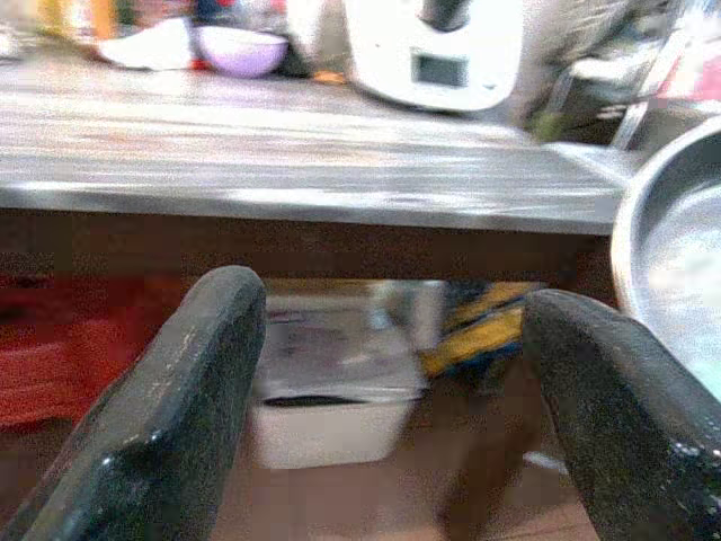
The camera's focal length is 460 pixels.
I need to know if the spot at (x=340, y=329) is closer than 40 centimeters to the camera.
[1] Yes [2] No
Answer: 2
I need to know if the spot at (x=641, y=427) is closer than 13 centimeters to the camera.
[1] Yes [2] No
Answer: 1
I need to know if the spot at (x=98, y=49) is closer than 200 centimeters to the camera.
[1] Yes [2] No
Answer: 1
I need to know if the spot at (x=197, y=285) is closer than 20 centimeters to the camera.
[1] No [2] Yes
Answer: 2
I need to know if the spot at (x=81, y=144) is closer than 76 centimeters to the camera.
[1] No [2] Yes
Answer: 2
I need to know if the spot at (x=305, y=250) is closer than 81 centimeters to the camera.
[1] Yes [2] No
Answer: 1
